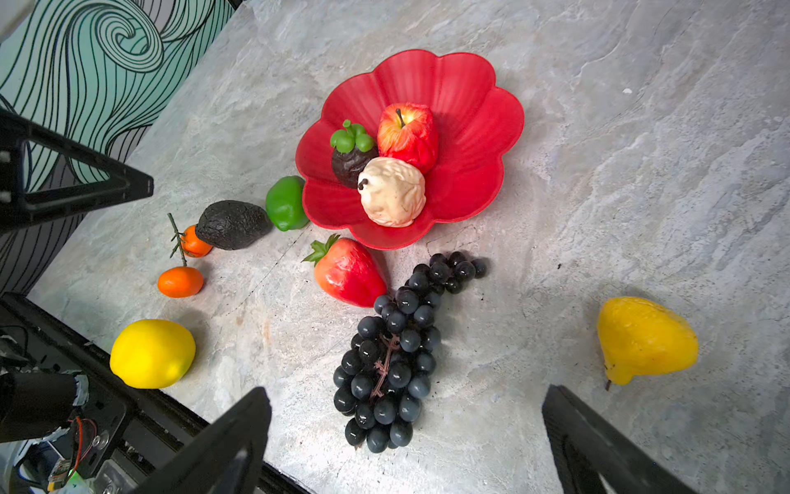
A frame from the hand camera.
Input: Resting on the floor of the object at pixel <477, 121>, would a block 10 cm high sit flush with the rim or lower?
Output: No
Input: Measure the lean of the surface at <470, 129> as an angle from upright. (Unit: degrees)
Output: 50
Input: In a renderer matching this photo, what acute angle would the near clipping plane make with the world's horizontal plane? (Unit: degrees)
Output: 29
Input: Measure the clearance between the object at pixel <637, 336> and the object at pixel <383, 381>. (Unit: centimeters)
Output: 9
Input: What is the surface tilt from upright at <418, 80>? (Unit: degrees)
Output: 43
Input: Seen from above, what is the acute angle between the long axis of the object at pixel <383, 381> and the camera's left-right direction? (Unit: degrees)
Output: 60
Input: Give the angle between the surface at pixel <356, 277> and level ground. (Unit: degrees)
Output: 42
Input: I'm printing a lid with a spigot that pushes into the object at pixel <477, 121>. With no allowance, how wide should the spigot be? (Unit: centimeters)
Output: 23
